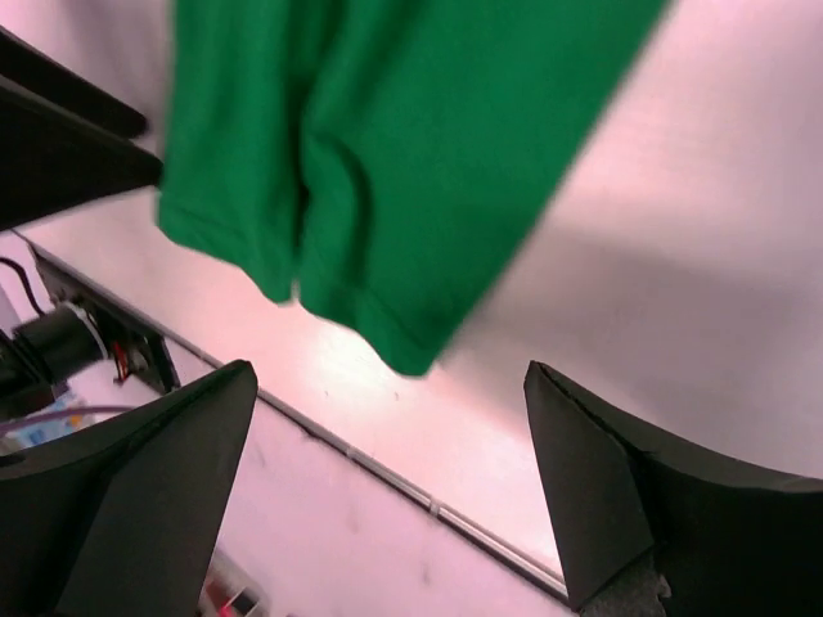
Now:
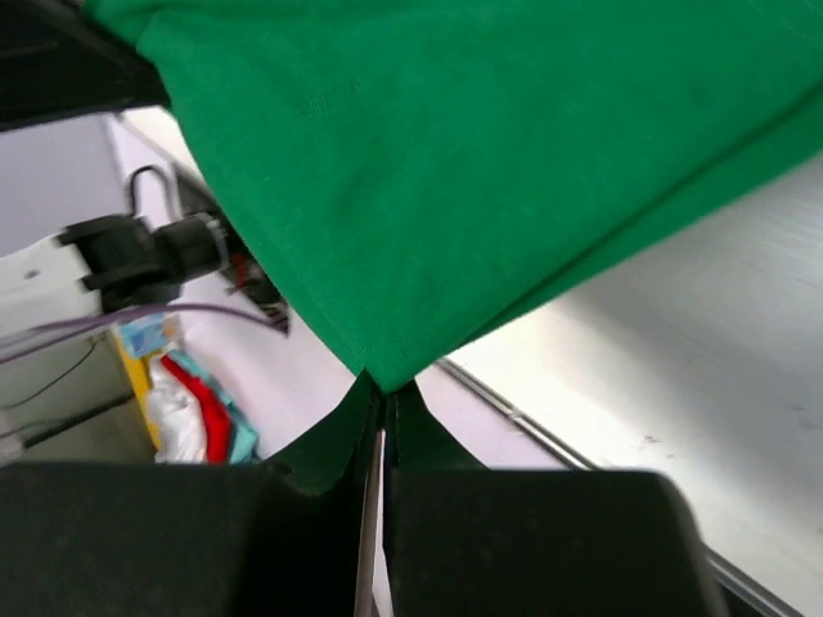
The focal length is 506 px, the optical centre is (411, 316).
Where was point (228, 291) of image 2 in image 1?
[117, 381]
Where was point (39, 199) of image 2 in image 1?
out of view
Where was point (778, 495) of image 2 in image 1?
hidden
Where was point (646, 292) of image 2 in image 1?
hidden
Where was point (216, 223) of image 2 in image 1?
[83, 312]
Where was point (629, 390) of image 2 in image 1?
hidden
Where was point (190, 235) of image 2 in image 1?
[57, 331]
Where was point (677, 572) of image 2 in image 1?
on the gripper
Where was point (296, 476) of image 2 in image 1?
on the gripper
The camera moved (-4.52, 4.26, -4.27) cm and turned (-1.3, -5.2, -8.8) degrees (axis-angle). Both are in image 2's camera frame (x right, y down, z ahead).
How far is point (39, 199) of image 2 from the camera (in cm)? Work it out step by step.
In image 1: out of view, so can't triangulate
Estimated depth ≈ 67.6 cm
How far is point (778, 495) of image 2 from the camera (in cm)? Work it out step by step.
In image 1: hidden, so can't triangulate
Estimated depth ≈ 23.0 cm
